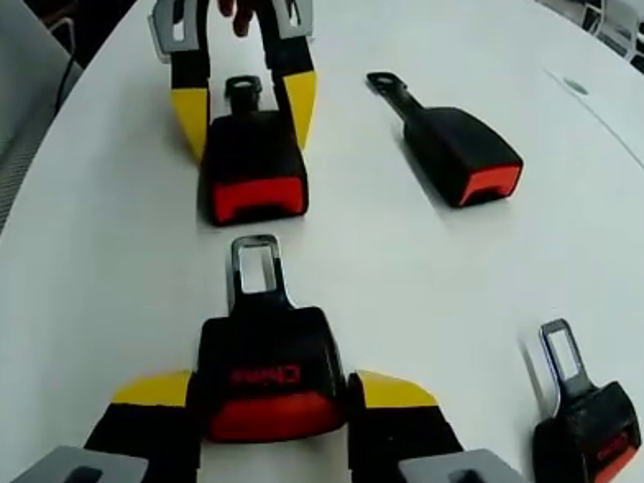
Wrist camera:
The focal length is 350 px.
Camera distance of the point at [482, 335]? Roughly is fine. 14 centimeters
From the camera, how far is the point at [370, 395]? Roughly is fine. 10 centimeters
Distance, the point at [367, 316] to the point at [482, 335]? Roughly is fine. 6 centimeters
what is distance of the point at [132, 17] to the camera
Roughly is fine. 43 centimeters
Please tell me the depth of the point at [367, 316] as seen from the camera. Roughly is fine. 15 centimeters
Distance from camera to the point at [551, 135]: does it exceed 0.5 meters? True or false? False
